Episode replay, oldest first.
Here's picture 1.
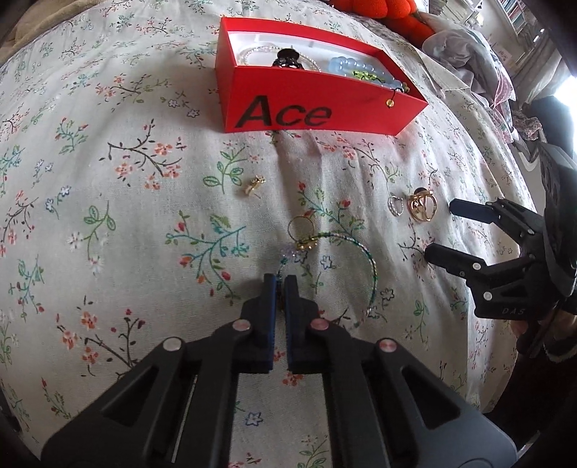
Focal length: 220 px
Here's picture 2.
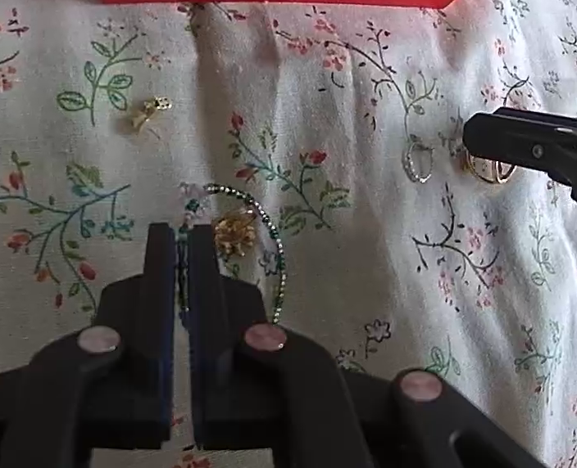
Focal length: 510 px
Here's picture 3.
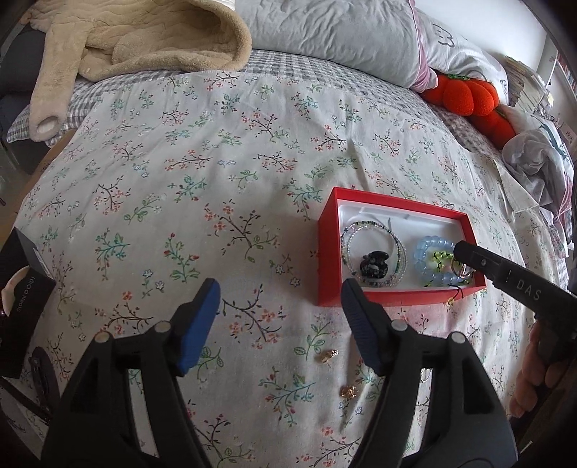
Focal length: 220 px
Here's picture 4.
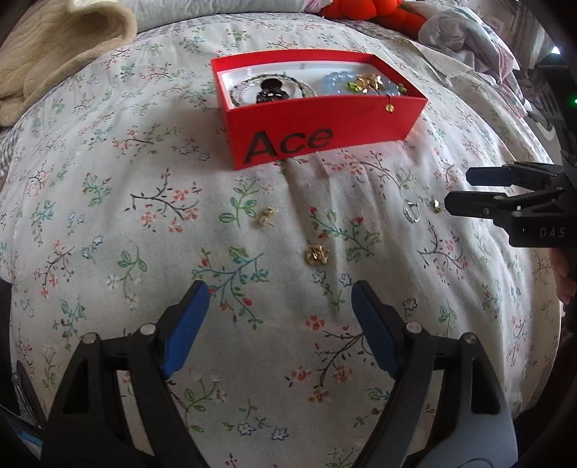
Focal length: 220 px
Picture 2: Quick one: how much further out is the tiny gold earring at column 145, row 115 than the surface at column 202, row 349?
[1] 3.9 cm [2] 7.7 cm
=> 2
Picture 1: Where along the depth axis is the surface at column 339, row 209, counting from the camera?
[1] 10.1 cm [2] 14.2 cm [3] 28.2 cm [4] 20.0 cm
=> 2
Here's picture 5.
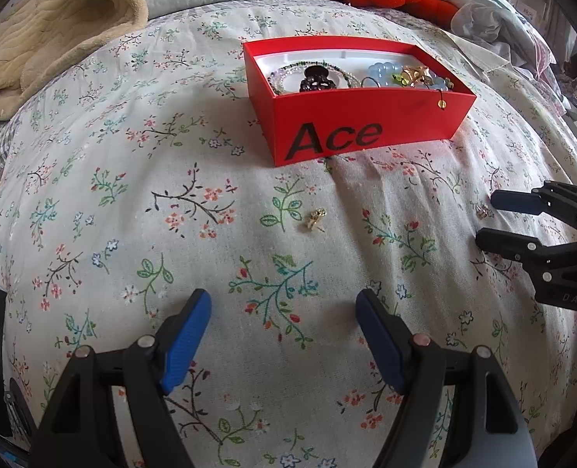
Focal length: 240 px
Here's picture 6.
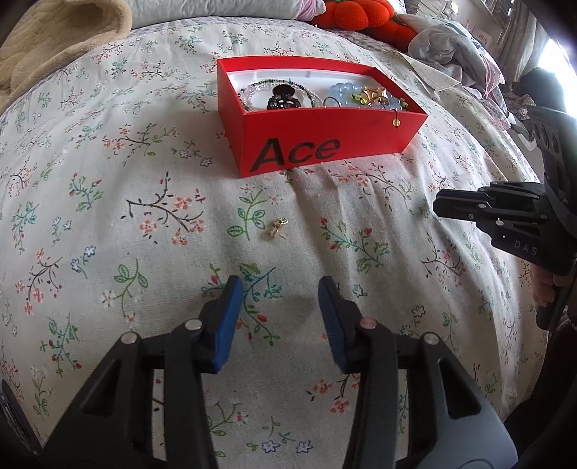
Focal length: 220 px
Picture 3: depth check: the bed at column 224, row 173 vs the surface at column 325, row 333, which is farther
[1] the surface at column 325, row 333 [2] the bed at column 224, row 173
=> 2
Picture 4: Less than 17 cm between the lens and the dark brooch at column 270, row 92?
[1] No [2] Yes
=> 2
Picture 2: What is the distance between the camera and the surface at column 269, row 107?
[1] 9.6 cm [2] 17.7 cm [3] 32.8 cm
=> 2
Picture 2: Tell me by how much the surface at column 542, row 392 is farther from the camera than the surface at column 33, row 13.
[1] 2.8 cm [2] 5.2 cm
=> 2
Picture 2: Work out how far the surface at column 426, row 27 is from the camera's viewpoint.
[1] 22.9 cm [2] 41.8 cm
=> 1
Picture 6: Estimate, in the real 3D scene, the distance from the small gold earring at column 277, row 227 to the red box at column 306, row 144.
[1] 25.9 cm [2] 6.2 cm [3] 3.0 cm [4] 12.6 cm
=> 2
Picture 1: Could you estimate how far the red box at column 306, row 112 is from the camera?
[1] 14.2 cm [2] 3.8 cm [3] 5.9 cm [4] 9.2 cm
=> 1
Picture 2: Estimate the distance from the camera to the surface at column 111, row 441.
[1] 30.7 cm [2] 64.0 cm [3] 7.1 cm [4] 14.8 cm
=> 3
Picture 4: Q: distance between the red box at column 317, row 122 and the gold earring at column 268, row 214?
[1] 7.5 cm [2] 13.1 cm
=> 1
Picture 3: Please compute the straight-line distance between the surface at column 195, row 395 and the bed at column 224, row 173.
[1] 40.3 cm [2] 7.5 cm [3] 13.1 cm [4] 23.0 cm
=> 4
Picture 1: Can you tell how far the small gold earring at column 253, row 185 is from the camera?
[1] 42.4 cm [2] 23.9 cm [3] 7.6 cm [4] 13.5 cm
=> 4
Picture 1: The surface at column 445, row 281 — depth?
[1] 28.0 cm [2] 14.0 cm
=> 2
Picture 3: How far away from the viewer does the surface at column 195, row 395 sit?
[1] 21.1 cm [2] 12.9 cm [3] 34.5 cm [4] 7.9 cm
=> 2
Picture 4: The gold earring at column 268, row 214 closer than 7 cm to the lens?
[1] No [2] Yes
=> 1
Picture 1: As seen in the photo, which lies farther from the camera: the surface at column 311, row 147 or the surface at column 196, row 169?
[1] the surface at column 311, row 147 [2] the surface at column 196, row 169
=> 1
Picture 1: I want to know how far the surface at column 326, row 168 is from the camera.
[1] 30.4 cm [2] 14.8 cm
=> 2
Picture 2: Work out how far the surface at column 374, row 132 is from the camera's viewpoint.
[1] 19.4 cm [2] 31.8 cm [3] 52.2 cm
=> 1
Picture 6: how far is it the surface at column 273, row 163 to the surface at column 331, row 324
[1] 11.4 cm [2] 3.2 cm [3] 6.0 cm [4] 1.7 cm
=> 1
